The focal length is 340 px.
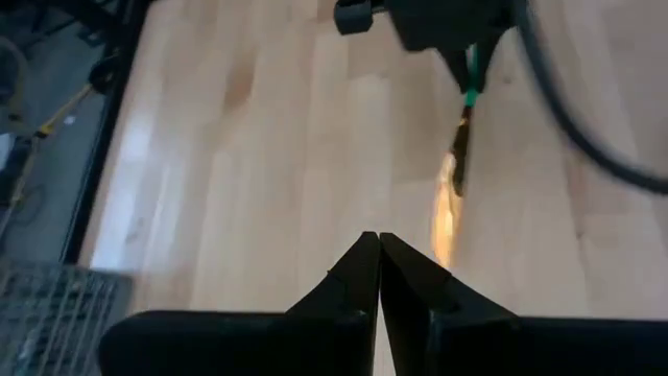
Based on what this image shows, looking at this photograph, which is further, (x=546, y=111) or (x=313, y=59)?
(x=313, y=59)

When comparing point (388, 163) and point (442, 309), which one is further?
point (388, 163)

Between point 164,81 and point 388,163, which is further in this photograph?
point 164,81

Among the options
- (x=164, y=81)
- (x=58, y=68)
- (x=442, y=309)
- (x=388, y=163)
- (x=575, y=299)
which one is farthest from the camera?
(x=58, y=68)

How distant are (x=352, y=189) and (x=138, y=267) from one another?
0.997 feet

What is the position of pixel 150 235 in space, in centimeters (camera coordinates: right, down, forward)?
(-24.4, 5.7, 44.0)

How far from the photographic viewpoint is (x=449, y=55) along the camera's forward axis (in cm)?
25.4

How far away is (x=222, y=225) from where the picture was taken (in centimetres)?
39.3

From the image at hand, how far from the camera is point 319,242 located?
332 mm

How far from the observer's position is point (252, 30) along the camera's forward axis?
0.49 meters

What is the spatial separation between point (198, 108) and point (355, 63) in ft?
0.79

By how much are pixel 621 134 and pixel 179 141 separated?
1.621 feet

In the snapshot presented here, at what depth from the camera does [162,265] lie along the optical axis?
1.356ft

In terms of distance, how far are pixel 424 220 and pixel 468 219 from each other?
0.04m

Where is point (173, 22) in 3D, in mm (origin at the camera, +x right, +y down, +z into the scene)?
(-287, -298, 589)

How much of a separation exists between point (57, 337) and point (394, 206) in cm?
39.2

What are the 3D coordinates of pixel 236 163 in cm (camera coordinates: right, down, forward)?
(-12.4, -3.5, 41.6)

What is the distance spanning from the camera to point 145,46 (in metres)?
0.60

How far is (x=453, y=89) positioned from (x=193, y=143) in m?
0.34

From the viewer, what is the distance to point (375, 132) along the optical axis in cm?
34.6

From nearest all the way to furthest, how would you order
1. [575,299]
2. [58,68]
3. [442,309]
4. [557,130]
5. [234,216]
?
[442,309] < [575,299] < [557,130] < [234,216] < [58,68]

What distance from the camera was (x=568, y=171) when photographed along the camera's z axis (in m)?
0.26

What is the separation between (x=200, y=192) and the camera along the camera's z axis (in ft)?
1.40
